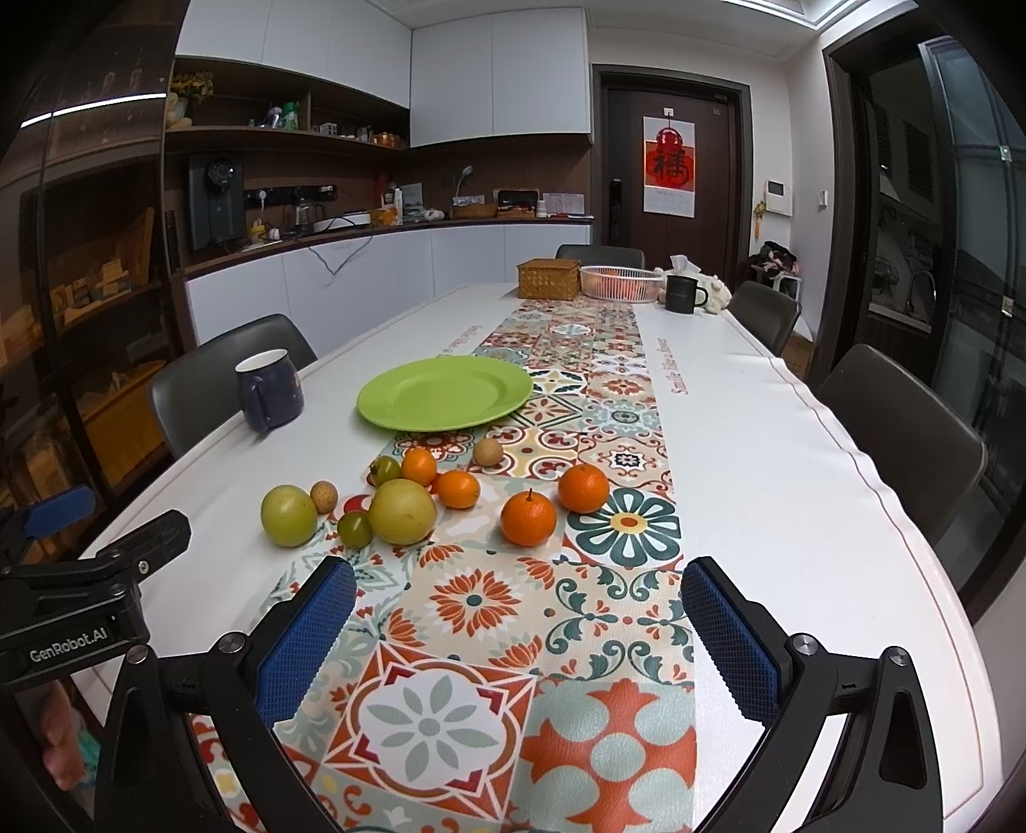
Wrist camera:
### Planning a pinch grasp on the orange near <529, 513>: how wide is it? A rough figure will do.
4 centimeters

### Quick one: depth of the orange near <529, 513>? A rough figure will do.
27 centimeters

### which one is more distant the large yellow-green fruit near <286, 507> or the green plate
the green plate

